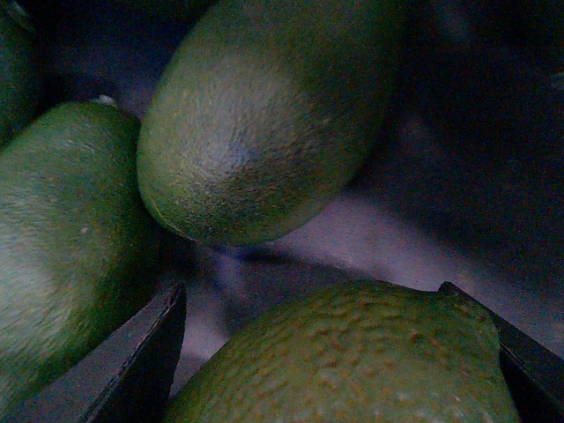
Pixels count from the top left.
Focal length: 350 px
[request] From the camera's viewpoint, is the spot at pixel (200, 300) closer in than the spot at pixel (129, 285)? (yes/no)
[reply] No.
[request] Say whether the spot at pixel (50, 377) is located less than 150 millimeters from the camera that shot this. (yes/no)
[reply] Yes.
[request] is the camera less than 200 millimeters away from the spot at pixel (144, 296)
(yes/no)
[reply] Yes.
